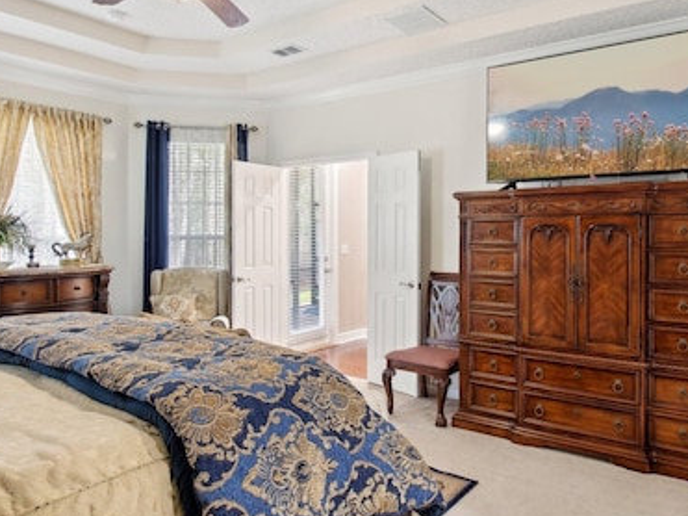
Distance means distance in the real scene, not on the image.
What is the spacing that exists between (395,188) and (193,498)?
3819 millimetres

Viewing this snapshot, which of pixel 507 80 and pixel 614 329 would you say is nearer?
pixel 614 329

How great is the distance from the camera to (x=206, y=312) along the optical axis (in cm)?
523

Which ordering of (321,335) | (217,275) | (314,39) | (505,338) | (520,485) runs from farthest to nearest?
(321,335), (217,275), (314,39), (505,338), (520,485)

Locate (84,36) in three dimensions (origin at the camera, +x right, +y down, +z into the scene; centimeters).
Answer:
(-203, -176, 440)

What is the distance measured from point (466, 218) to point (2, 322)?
2777 mm

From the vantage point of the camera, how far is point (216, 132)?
18.9ft

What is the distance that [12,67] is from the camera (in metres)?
4.79

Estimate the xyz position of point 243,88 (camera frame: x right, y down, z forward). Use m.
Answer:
(-0.99, -1.71, 5.48)

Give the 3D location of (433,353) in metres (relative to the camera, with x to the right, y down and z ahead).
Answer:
(0.71, 0.74, 4.21)

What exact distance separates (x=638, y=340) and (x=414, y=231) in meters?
2.06

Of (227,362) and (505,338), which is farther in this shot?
(505,338)

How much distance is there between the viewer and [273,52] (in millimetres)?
4712

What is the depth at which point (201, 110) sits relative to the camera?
19.0ft

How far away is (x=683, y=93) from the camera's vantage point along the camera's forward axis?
3.24 metres

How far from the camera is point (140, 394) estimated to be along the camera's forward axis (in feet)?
4.63

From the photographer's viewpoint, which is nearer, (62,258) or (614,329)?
(614,329)

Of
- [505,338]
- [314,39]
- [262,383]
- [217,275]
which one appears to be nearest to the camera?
[262,383]

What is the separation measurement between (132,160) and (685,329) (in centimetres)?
506

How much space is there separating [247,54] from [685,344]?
13.2 feet

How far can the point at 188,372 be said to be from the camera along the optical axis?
158cm

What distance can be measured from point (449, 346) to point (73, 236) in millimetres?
3540

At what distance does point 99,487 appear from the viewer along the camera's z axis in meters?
1.17
